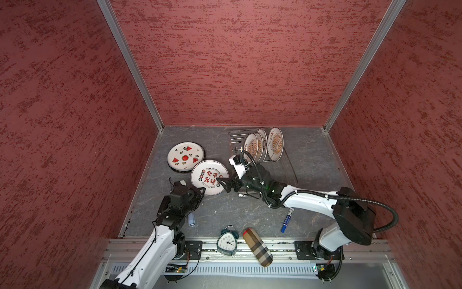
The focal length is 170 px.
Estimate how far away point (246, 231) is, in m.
0.783
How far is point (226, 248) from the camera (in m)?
0.721
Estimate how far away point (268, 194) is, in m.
0.626
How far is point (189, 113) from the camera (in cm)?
120.0
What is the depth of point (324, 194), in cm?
50.7
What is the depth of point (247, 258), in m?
0.743
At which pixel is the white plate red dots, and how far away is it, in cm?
(259, 131), 101.5 cm
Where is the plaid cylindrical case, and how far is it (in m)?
(265, 258), 0.705 m
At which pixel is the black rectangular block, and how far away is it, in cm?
(161, 214), 64.3 cm
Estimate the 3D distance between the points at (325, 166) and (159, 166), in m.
0.993
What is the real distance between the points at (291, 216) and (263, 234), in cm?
15.9
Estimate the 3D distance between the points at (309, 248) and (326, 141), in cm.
72.3
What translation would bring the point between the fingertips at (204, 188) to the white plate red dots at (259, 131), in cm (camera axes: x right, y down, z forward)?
29.6, -29.6, 15.6
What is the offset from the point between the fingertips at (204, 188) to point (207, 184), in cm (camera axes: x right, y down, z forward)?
1.3, -1.9, 2.2
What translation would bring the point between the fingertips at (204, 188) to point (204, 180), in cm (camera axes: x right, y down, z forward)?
-0.1, -3.7, 2.6
